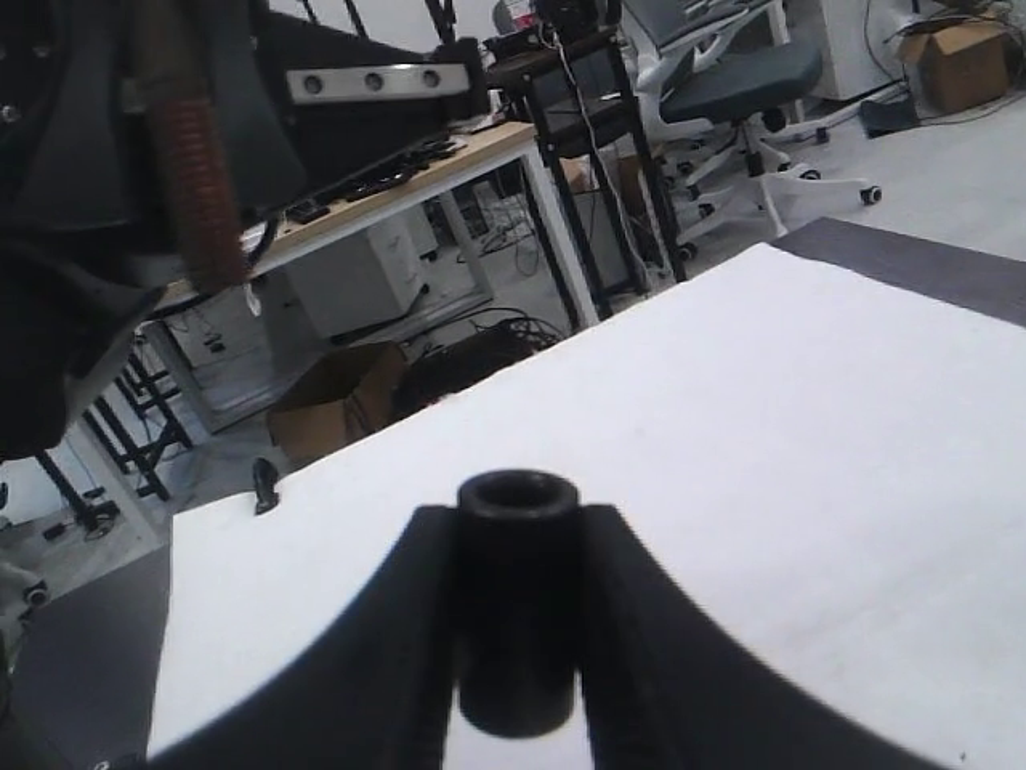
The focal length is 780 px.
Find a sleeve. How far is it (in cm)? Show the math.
Position in the image: (517, 608)
Edge pixels: (518, 469), (518, 738)
Span in pixels = 738 - 469 = 269 px
Actual span ≈ 3.6 cm
Distance = focal length · actual span / span in pixels = 780 · 3.6 / 269 = 10.4 cm
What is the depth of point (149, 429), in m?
2.75
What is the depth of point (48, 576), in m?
2.18
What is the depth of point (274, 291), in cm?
323.2
